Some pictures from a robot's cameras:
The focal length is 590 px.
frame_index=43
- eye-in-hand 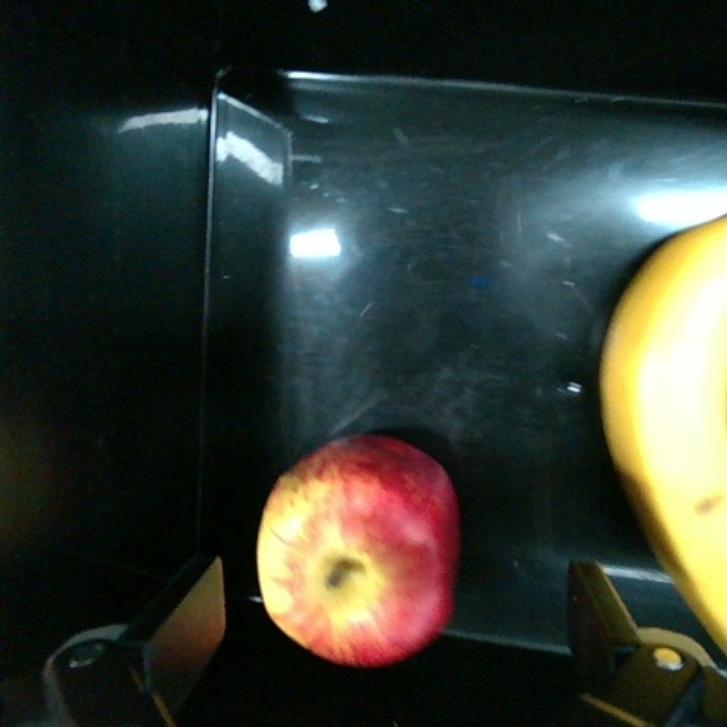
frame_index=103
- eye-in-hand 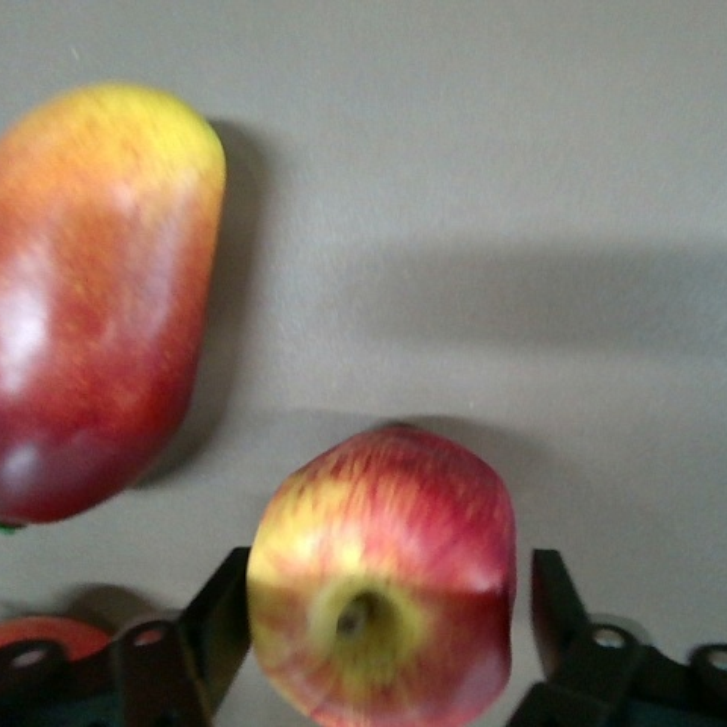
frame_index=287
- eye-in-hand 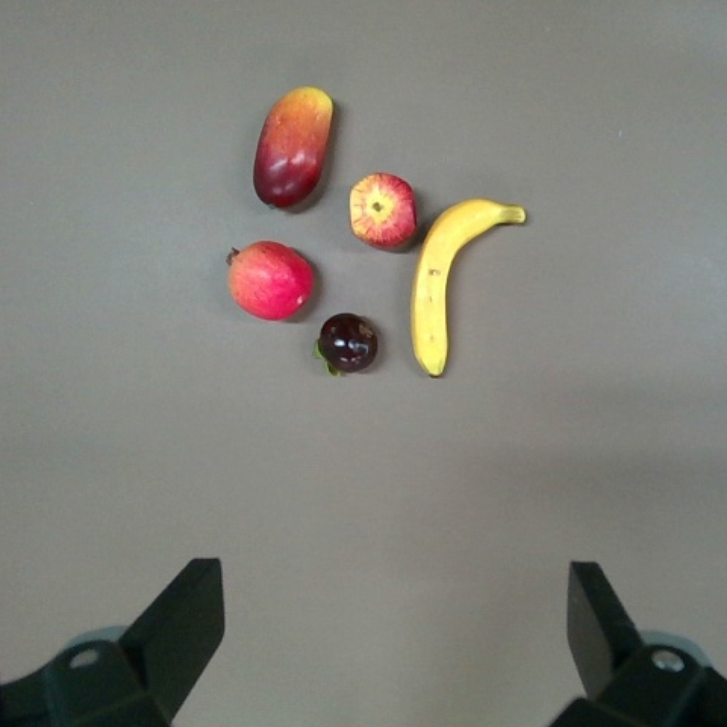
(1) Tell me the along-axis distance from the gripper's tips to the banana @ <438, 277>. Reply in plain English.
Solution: 428 millimeters or so.
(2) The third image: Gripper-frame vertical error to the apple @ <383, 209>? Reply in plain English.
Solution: Should be 178 millimeters up.
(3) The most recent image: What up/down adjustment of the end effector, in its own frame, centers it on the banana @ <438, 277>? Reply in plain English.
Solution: Approximately 116 millimeters up.
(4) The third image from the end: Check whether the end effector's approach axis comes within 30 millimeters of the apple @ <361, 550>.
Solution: yes
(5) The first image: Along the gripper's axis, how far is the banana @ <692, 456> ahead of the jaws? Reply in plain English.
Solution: 24 millimeters or so.
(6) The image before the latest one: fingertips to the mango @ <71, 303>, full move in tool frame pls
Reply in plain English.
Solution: It needs 72 millimeters to the left, 80 millimeters up and 25 millimeters back.
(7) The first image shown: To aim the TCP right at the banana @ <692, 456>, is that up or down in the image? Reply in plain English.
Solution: Needs to go up.
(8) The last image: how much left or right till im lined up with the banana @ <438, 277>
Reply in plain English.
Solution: 16 millimeters to the right to line up with the banana @ <438, 277>.
